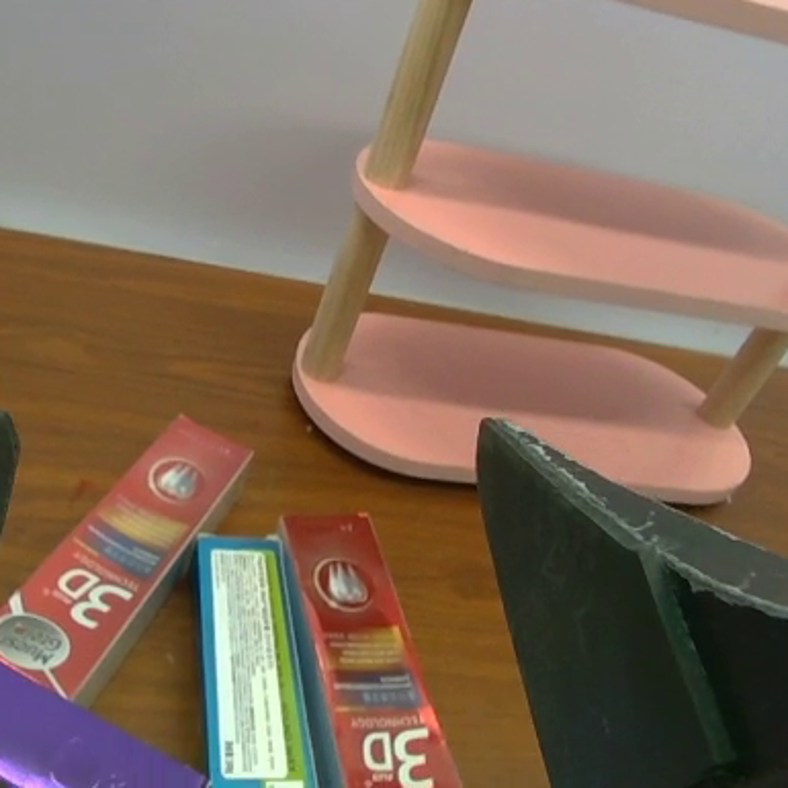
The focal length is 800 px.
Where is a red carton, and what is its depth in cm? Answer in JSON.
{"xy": [377, 731], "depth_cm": 37.4}
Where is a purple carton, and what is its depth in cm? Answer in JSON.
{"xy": [13, 727], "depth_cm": 32.8}
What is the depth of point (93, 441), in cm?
53.6
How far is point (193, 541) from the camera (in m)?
0.45
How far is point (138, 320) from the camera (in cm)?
65.8
